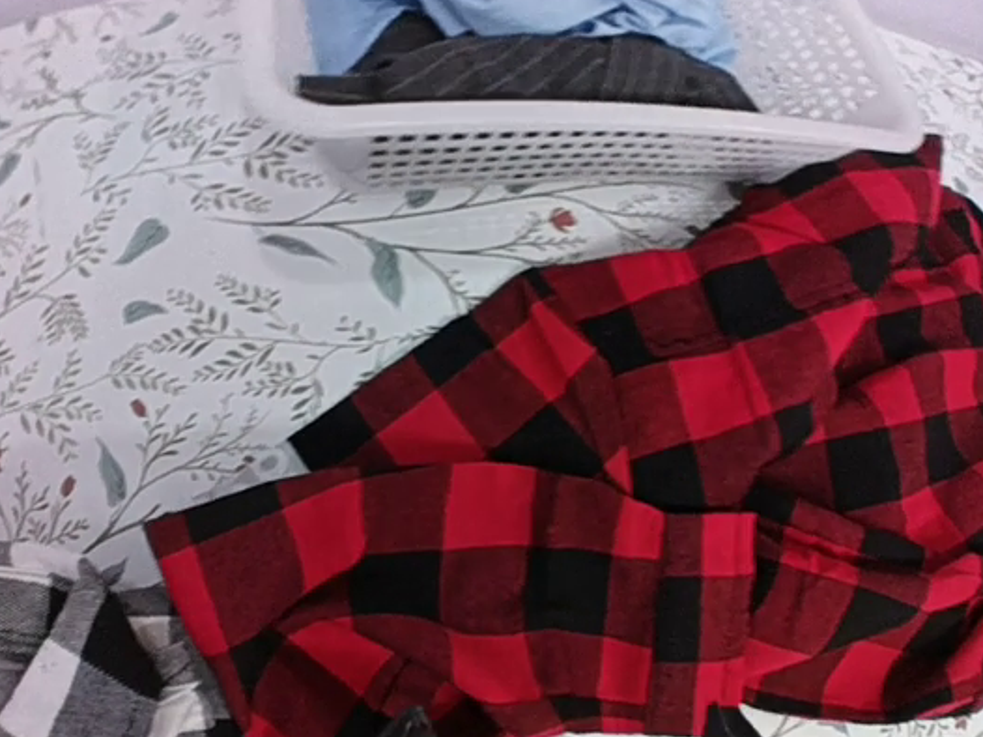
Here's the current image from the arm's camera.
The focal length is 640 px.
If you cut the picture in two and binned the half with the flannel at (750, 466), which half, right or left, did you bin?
right
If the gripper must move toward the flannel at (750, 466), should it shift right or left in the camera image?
right
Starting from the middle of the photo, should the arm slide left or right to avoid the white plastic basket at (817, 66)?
left
